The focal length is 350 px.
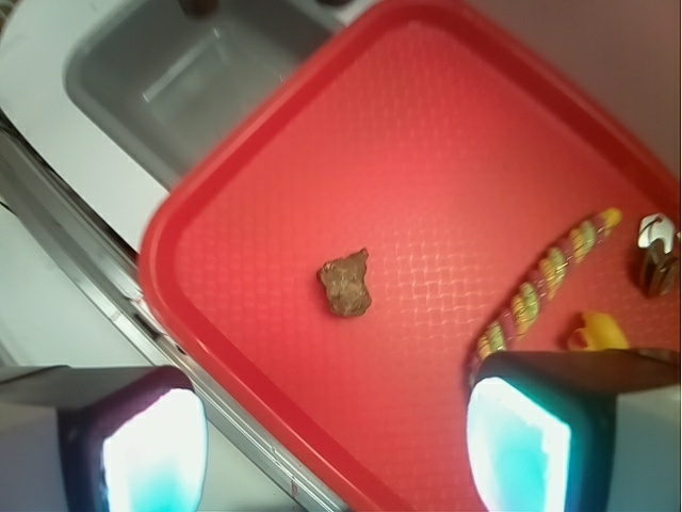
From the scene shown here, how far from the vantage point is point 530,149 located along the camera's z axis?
0.789 ft

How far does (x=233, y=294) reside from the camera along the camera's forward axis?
22.5cm

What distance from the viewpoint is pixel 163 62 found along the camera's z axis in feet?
0.86

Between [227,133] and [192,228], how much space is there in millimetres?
67

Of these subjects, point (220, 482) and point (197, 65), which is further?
point (197, 65)

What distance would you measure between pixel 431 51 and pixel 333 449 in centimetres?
28.3

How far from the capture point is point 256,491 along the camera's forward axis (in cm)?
20.9

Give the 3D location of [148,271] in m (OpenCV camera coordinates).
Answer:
(-0.109, 0.006, 0.215)

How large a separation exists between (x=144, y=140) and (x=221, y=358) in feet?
0.55

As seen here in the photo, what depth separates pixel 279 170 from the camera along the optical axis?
0.781 feet

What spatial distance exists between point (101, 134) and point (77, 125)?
2.3cm

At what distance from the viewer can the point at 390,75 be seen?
250 mm

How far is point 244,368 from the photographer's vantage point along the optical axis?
212mm

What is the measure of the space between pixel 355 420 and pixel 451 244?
127 millimetres

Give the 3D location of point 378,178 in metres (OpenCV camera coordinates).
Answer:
(0.037, -0.056, 0.237)

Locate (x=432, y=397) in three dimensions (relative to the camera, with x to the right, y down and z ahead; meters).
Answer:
(0.067, 0.084, 0.214)

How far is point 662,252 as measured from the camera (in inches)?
8.64

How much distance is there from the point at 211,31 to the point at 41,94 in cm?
14.4

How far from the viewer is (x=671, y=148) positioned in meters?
0.23
